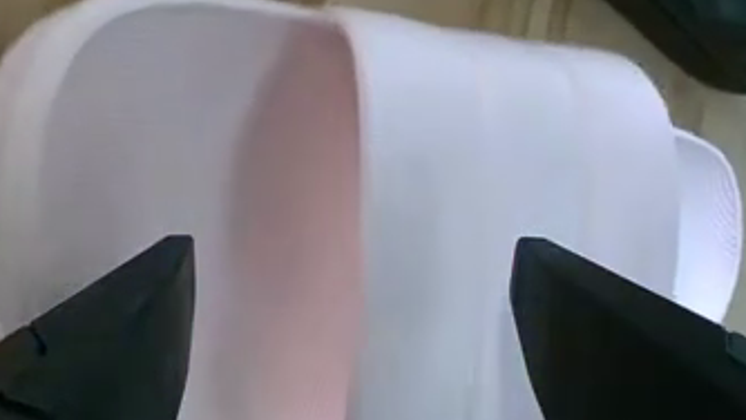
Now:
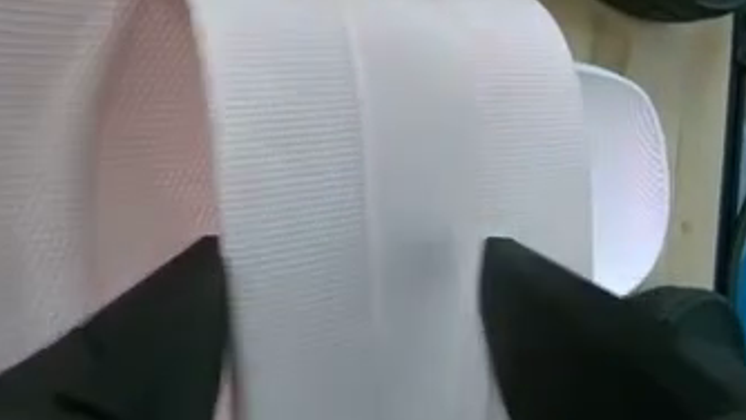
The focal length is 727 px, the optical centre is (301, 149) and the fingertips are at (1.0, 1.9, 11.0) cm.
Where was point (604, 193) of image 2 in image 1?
[688, 240]
